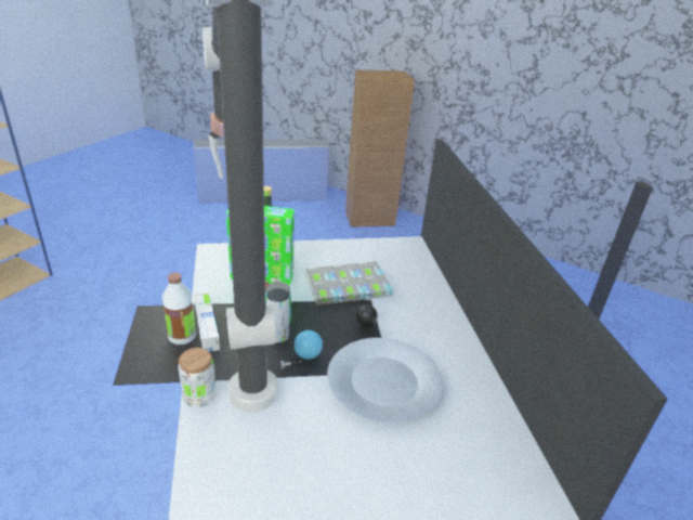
[INFO] estimated 3D distance, the jar at (197, 377) to point (348, 391): 0.3 metres
[INFO] which nearer the jar at (197, 377) or the book at (348, 283): the jar
[INFO] point (459, 449) distance from the book at (348, 283): 0.6 metres
[INFO] point (305, 479) distance to camera: 1.0 metres
[INFO] farther one between the box at (206, 321) and point (459, 449): the box at (206, 321)
[INFO] camera-nearest of point (217, 124) and point (274, 225): point (217, 124)
